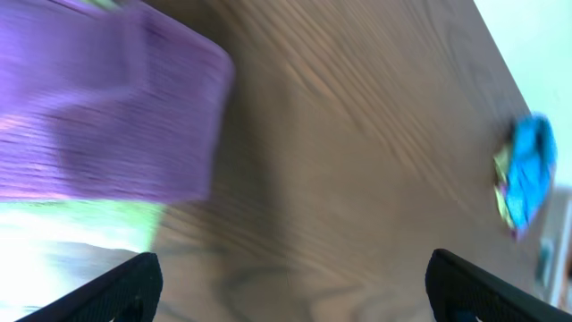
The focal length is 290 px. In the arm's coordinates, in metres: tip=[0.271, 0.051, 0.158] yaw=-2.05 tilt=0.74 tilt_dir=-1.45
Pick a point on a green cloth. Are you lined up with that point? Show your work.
Green cloth: pixel (113, 224)
Where the gripper would land if it went straight down: (183, 204)
Error right in the picture ~ -0.036 m
Error up in the picture ~ -0.014 m
Picture right, in the arm's axes = (cos(yaw), sin(yaw)) = (cos(-2.05), sin(-2.05)) = (-0.461, -0.887)
Picture up, in the arm's axes = (-sin(yaw), cos(yaw)) = (0.887, -0.461)
Move = error right * picture right + error up * picture up = -0.036 * (-0.461, -0.887) + (-0.014) * (0.887, -0.461) = (0.004, 0.038) m
New position = tip + move = (0.271, 0.051) + (0.004, 0.038) = (0.275, 0.089) m
Length of the move = sqrt(0.004**2 + 0.038**2) = 0.038 m
Lined up (within 0.02 m)? 0.038 >= 0.02, so no
